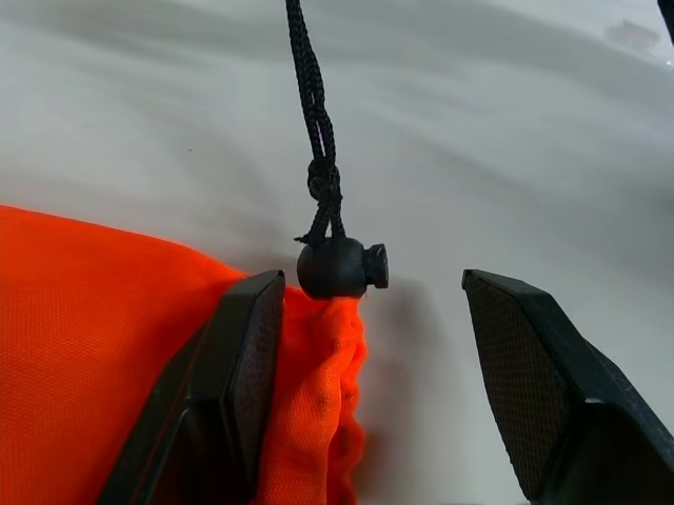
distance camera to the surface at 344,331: 10 cm
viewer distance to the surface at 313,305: 11 cm
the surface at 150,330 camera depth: 9 cm
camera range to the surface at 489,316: 9 cm
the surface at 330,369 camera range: 9 cm
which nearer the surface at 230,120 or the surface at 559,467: the surface at 559,467
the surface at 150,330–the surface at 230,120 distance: 9 cm
